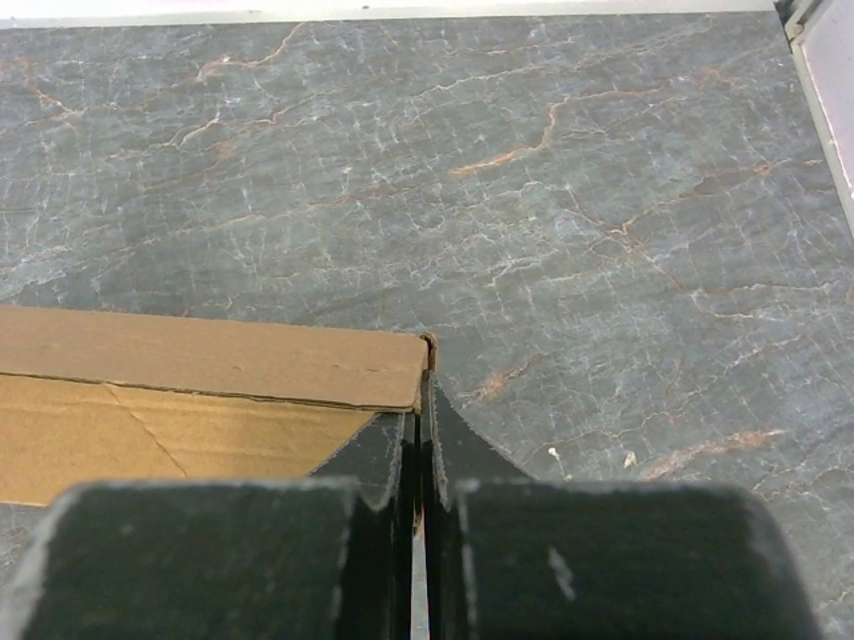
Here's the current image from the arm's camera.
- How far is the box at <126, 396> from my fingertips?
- 8.3 cm.
